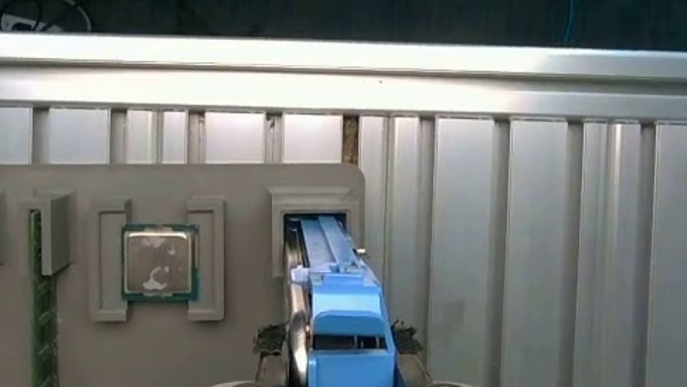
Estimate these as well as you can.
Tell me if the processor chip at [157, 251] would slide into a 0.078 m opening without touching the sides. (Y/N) Y
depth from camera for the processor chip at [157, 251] 267 mm
